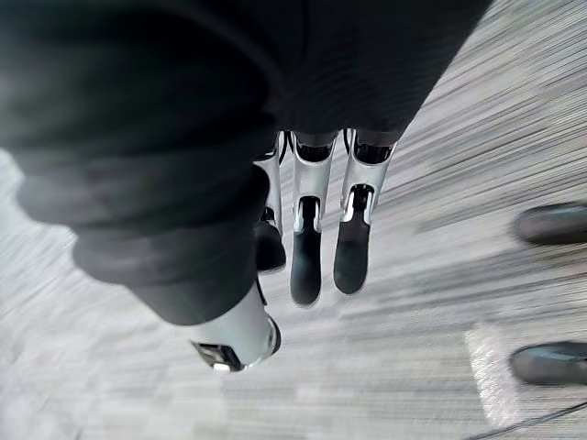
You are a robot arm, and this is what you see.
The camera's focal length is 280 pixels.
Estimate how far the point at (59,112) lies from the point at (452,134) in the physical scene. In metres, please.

The distance is about 0.62m.

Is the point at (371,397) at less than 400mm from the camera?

No

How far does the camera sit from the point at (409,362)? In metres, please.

Looks like 0.56m.

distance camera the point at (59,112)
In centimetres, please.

Somewhere near 4cm.

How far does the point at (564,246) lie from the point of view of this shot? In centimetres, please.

About 44cm from the camera.

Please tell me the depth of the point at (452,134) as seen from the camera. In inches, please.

That's 21in.

